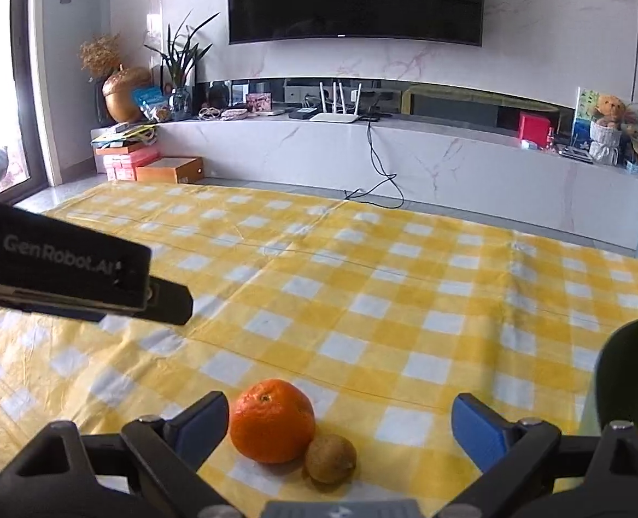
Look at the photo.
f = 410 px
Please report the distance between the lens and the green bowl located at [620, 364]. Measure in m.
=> Depth: 0.164 m.
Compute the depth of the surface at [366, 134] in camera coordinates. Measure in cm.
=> Close to 164.1 cm.
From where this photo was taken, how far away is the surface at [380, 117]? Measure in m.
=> Its depth is about 1.790 m.
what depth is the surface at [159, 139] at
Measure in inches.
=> 82.2 in or so.
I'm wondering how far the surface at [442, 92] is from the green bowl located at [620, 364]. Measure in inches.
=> It's about 69.7 in.
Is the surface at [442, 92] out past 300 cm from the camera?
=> nope
